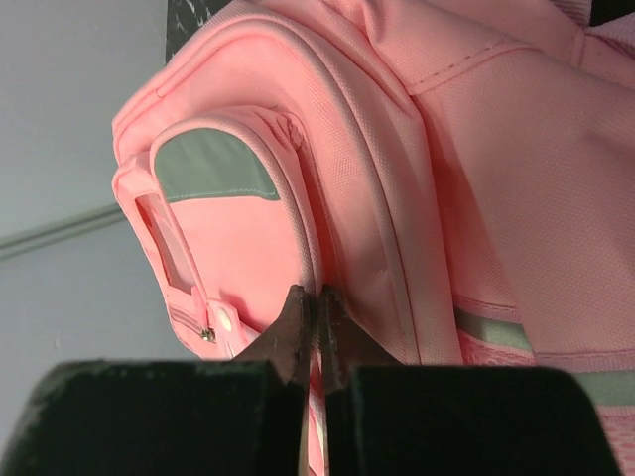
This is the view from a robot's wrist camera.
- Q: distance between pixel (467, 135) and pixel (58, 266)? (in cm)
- 80.6 centimetres.
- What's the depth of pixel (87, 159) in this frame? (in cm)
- 60.3 centimetres.
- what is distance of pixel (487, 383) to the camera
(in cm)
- 3.2 centimetres.
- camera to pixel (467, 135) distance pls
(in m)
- 0.115 metres.
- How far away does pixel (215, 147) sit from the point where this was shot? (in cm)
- 14.2 centimetres.
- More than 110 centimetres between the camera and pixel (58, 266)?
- No.
